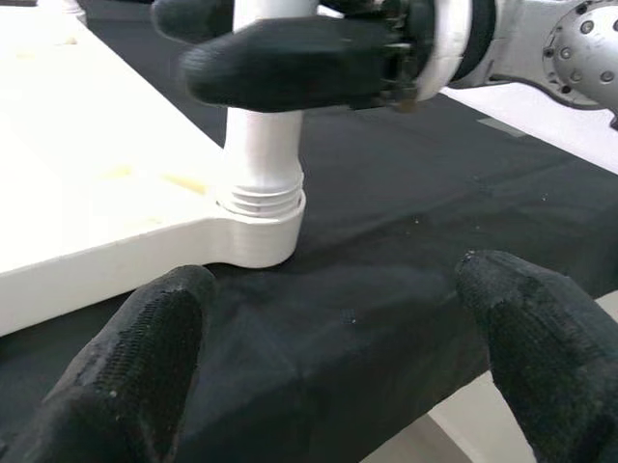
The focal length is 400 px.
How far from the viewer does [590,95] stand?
0.607 feet

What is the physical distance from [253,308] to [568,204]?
1.077 ft

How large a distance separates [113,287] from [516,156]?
43.4 centimetres

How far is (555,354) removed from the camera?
0.067 meters

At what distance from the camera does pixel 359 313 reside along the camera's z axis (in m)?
0.217

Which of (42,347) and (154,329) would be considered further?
(42,347)

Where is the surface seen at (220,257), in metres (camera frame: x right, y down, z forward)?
(-0.052, 0.015, 0.229)

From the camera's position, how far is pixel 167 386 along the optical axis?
6.9cm

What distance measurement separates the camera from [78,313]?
193mm

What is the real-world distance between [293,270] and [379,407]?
9.2cm

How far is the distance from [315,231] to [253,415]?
0.131 m

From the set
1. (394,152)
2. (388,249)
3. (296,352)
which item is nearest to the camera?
(296,352)

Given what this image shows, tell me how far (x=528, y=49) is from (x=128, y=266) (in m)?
0.223

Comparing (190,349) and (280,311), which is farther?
(280,311)

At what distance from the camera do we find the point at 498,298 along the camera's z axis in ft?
0.270

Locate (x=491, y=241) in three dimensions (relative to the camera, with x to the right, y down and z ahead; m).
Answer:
(0.136, 0.008, 0.298)

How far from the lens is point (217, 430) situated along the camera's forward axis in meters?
0.163

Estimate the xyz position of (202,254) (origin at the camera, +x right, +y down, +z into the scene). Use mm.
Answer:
(-61, 13, 223)

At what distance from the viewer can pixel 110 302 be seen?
20.0cm

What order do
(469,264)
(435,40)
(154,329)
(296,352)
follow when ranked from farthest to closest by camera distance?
(296,352)
(435,40)
(469,264)
(154,329)

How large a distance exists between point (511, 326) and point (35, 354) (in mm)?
188

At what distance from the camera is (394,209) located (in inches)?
12.23

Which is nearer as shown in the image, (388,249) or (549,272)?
(549,272)
